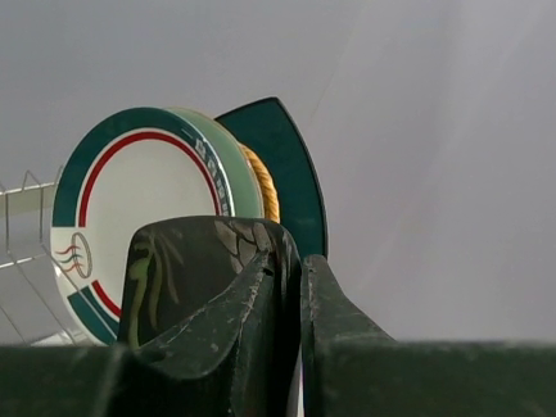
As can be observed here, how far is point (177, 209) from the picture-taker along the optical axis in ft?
1.321

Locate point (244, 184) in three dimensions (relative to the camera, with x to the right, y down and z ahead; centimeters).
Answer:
(-2.4, -1.8, 37.6)

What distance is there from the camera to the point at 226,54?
0.671 metres

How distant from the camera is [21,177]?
22.30 inches

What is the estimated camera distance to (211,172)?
37.6cm

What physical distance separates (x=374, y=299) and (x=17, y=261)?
1.932ft

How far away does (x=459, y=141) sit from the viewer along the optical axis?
2.491 ft

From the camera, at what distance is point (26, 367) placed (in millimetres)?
35

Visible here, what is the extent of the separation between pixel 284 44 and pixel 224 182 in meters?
0.438

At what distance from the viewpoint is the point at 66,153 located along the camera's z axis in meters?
0.586

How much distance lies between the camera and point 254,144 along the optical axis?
0.470 meters

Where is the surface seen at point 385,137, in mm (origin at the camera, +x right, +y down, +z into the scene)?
(182, -119, 842)

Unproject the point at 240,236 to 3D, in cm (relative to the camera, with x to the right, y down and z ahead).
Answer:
(-1.2, 0.9, 17.1)

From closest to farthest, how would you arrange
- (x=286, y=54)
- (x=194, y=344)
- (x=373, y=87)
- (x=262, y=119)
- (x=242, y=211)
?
(x=194, y=344), (x=242, y=211), (x=262, y=119), (x=286, y=54), (x=373, y=87)

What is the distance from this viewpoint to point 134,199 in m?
0.430

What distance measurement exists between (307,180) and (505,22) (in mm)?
438

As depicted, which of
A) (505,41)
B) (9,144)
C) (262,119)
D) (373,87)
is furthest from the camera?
(373,87)

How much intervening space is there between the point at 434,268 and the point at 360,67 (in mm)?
362

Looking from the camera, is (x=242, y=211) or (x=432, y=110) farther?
(x=432, y=110)

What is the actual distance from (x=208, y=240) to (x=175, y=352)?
0.105 metres

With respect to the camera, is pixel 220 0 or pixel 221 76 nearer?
pixel 220 0

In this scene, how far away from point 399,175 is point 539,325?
320 mm
